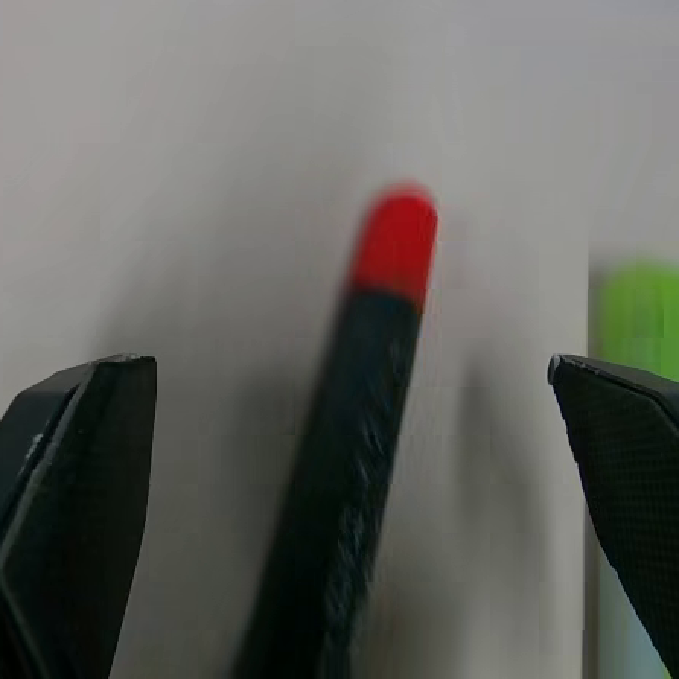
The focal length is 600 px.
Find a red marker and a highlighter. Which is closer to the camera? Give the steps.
Red marker: at (357, 451), depth ≈ 10.3 cm
Highlighter: at (661, 346), depth ≈ 12.4 cm
Compare the depths: 10.3 < 12.4
Closer: red marker
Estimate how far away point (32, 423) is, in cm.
6.7
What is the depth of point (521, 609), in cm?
10.6
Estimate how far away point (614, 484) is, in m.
0.082
